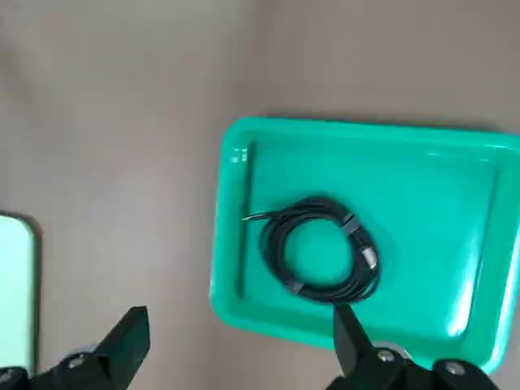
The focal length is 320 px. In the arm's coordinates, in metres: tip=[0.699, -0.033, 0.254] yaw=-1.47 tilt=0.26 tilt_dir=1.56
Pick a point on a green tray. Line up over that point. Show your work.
Green tray: at (426, 236)
Spot straight below the gripper: (304, 223)
Offset right in the picture ≈ 0.139 m
Offset up in the picture ≈ -0.010 m
Picture right, in the arm's axes = (cos(yaw), sin(yaw)) = (cos(-1.47), sin(-1.47)) = (0.101, -0.995)
Picture up, in the arm's axes = (-sin(yaw), cos(yaw)) = (0.995, 0.101)
Move = offset right · picture right + offset up · picture up = 0.139 · (0.101, -0.995) + (-0.010) · (0.995, 0.101) = (0.004, -0.139) m
Target = tip + move = (0.699, -0.033) + (0.004, -0.139) = (0.703, -0.172) m
Length of the move = √(0.004² + (-0.139)²) = 0.139 m
Lined up before the move (within 0.02 m)? 0.139 ≥ 0.02, so no
